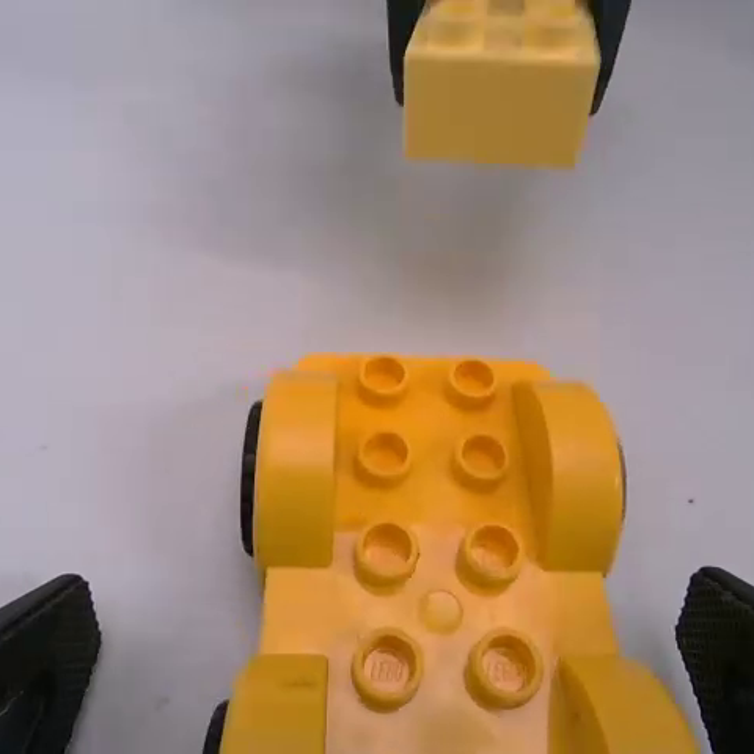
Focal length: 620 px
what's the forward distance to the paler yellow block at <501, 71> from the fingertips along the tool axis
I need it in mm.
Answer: 45 mm
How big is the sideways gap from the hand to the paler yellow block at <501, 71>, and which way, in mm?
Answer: right: 19 mm
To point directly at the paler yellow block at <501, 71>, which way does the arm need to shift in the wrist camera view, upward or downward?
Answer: up
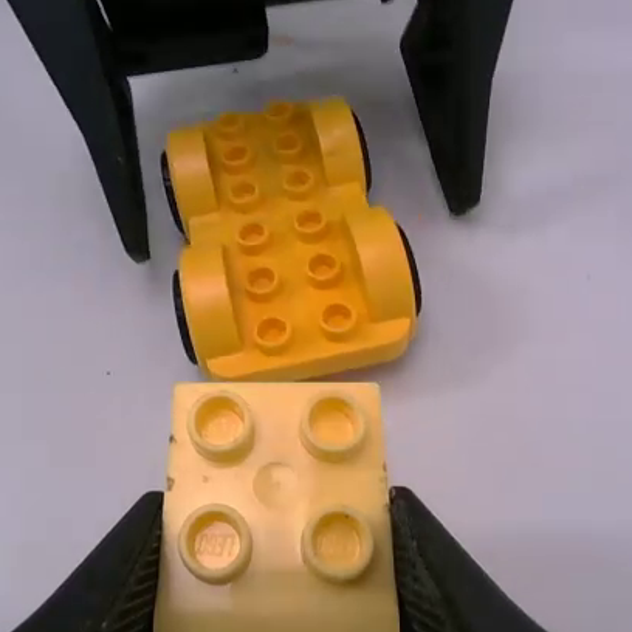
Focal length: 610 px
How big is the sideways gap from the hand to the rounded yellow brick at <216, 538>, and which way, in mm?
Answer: left: 8 mm
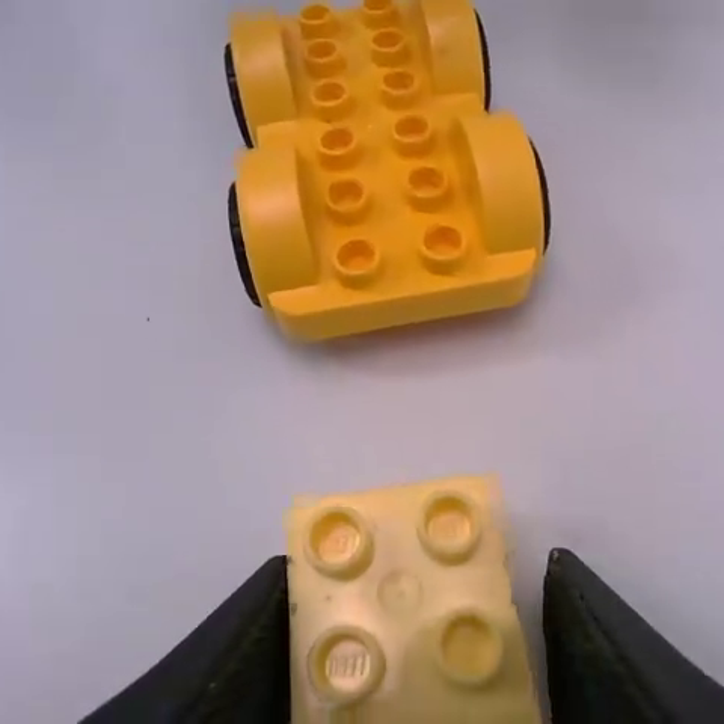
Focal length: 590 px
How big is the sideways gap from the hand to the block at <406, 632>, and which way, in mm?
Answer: left: 2 mm
